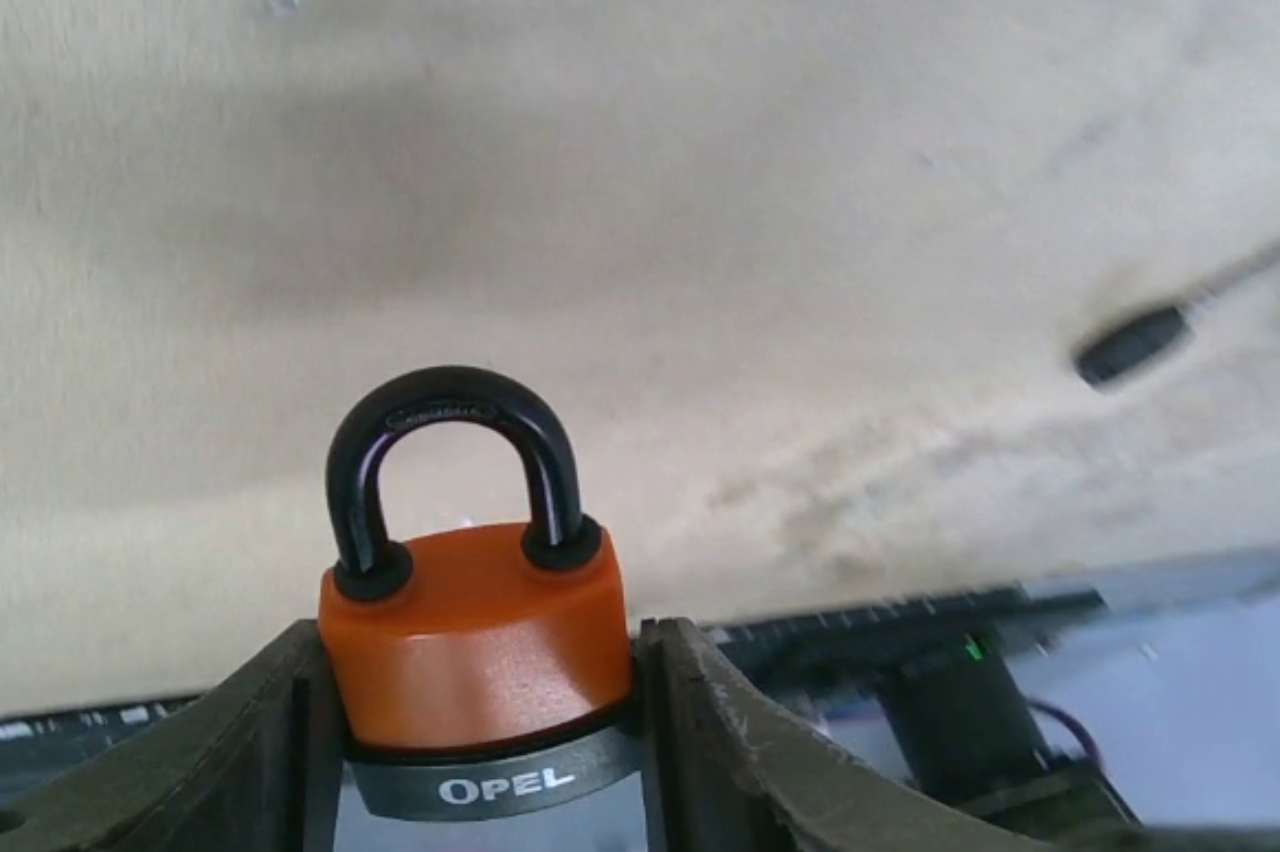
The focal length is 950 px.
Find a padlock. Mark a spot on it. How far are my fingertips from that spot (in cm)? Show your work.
Where the fingertips would meet: pixel (502, 632), depth ~ 14.8 cm
Padlock: pixel (470, 615), depth ~ 12.2 cm
Forward = object depth - fingertip depth = 12.2 - 14.8 = -2.6 cm
Right of the fingertips ~ -0.3 cm
Down from the fingertips ~ -0.6 cm
Total distance = sqrt(forward**2 + right**2 + down**2) = sqrt((-2.6)**2 + (-0.3)**2 + (-0.6)**2) = 2.7 cm
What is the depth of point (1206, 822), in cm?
3.3
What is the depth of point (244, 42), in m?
0.12
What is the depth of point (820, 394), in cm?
23.8
